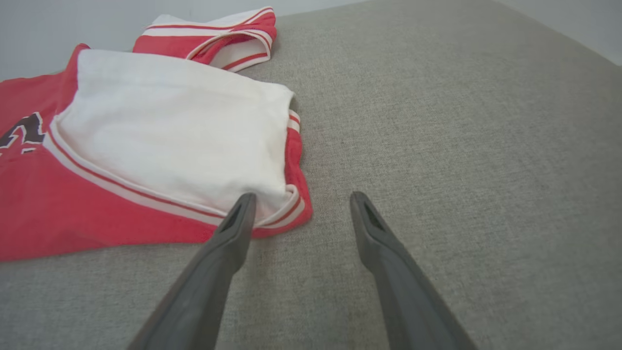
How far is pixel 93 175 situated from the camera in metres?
0.12

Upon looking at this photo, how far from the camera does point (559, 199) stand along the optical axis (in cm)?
10.9

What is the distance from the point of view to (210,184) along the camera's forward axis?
118 millimetres

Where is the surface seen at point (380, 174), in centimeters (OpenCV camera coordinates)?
(3.7, -1.1, 13.0)

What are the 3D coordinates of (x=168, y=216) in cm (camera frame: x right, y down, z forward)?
(-7.7, 1.2, 12.5)

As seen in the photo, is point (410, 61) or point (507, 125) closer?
point (507, 125)

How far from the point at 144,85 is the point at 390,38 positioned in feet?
0.68

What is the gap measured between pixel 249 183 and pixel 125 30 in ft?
1.91

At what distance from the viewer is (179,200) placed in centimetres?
12.2

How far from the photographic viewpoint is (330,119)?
15.7 centimetres

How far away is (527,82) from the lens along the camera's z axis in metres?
0.16

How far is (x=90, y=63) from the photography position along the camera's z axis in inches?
5.51

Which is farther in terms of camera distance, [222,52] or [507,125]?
[222,52]

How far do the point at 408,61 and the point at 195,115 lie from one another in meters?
0.17

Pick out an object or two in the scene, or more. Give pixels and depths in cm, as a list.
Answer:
- folded white sleeve (169, 126): 13.7 cm

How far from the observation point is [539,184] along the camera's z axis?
0.11 meters

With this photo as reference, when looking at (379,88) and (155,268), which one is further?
(379,88)

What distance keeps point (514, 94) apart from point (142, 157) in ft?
0.77
